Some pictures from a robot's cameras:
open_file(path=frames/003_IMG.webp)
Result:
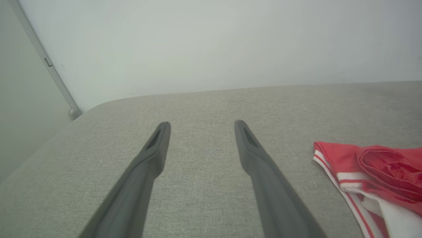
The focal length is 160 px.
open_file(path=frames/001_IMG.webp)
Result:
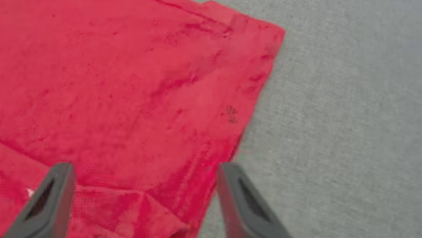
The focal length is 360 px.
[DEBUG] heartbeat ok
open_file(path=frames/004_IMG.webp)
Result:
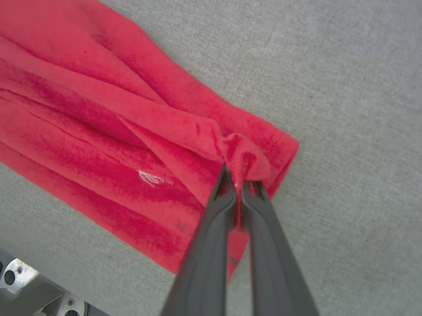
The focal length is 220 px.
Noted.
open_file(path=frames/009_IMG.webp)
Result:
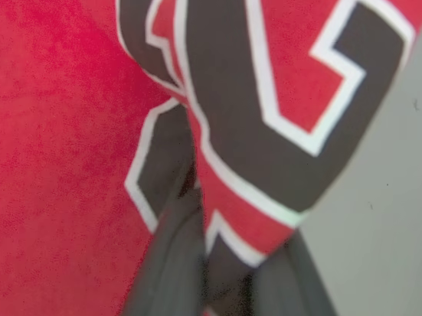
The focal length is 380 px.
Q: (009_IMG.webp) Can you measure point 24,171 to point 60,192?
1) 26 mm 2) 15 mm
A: 2
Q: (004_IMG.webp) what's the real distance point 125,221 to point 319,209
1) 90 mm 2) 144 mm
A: 2
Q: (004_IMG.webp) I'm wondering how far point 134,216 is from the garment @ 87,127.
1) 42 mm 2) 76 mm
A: 2
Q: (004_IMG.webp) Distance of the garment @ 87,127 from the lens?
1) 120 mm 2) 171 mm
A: 2
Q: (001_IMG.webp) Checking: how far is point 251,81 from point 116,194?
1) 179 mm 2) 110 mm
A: 2
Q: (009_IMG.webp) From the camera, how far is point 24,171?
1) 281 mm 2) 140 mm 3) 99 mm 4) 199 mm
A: 2
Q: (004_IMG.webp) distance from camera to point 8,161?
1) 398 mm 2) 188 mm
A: 2
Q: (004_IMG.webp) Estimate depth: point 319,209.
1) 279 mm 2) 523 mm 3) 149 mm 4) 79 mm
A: 3
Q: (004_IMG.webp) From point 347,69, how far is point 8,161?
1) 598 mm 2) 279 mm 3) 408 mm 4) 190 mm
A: 2
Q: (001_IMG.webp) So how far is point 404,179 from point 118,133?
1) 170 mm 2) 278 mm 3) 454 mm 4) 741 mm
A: 1
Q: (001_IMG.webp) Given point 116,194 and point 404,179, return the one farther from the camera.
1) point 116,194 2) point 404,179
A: 2
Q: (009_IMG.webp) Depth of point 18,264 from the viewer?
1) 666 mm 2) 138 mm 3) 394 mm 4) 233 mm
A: 2
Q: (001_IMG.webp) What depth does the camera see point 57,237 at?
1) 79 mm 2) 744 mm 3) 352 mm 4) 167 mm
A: 1
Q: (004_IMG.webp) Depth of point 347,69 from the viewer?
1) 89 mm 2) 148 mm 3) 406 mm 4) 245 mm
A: 2
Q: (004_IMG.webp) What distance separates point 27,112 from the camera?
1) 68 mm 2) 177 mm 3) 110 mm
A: 2
